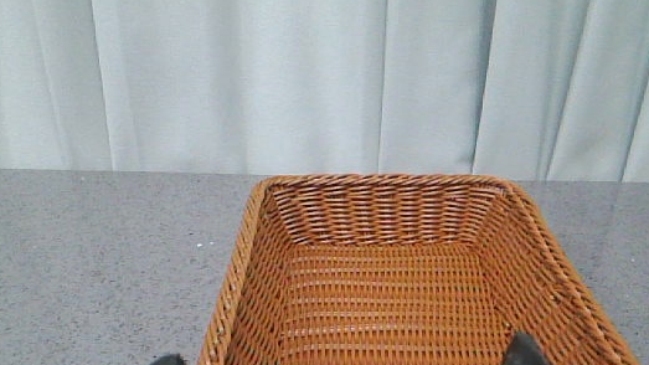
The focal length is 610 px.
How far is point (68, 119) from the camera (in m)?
0.690
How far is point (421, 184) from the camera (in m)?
0.559
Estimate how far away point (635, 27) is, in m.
0.672
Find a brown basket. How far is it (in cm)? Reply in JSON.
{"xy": [376, 297], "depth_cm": 49.5}
